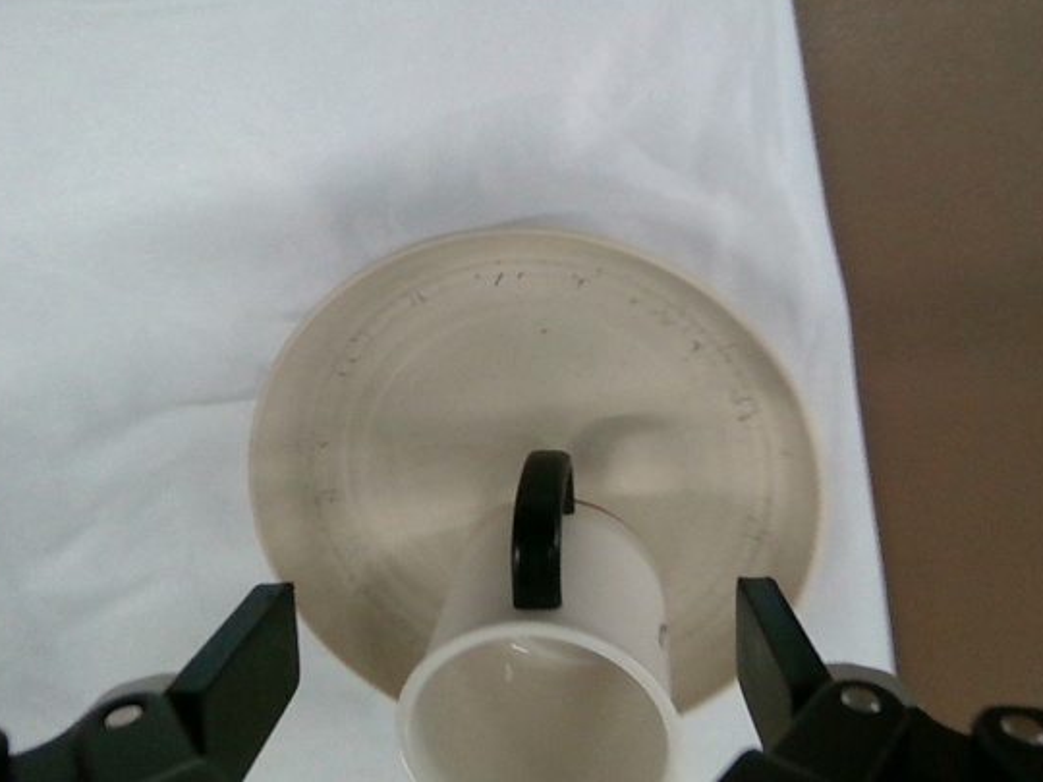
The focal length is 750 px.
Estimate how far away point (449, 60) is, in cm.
27.0
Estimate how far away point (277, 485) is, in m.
0.308
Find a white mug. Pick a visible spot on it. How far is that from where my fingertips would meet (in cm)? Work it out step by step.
Where the fingertips would meet: pixel (517, 593), depth ≈ 16.4 cm
White mug: pixel (537, 694), depth ≈ 32.2 cm
Ahead = object depth - fingertip depth = 32.2 - 16.4 = 15.8 cm
Right of the fingertips ≈ -0.2 cm
Down from the fingertips ≈ 10.2 cm
Straight-line distance = √(ahead² + right² + down²) = √(15.8² + (-0.2)² + 10.2²) = 18.8 cm
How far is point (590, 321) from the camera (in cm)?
28.7
